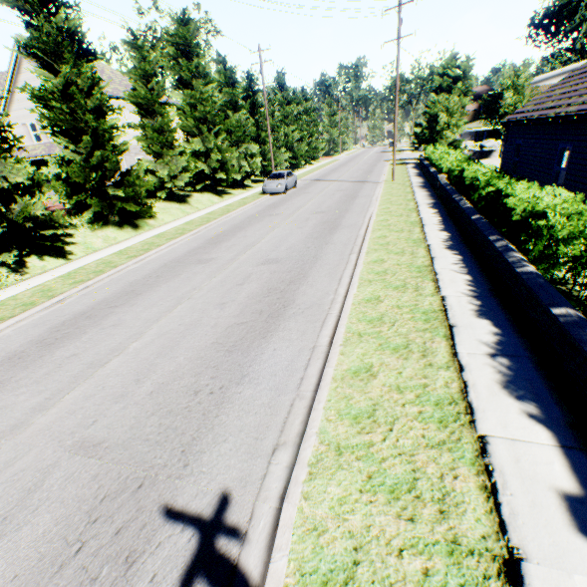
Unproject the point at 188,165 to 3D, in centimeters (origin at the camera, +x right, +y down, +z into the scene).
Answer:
(-699, -848, 2132)

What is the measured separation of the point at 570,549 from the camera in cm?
283

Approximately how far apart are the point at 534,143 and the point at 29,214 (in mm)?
20428

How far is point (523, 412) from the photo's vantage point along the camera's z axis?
13.9 feet

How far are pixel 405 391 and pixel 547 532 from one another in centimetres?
207

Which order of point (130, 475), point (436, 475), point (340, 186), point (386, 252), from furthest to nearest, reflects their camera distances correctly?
point (340, 186) → point (386, 252) → point (130, 475) → point (436, 475)

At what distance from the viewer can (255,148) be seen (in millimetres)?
30694

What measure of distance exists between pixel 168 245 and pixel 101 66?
81.2 feet

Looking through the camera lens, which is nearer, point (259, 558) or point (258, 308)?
point (259, 558)

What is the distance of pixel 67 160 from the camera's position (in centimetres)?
1516

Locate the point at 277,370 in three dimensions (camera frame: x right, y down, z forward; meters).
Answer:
(-0.29, 1.38, 5.67)

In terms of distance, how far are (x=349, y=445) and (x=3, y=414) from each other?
577 cm

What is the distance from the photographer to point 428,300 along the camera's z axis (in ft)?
23.8

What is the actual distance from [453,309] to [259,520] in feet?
18.1

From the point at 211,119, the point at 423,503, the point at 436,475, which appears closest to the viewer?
the point at 423,503

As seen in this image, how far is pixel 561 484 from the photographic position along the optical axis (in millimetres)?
3346

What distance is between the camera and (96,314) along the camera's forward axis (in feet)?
28.1

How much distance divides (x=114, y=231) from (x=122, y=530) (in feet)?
53.9

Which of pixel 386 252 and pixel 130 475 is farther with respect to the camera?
pixel 386 252

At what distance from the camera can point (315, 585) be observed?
272 centimetres

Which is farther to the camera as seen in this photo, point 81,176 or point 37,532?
point 81,176

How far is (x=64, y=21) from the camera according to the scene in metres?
13.9

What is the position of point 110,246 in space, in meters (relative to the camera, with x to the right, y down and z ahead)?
(-8.94, -2.27, 15.36)
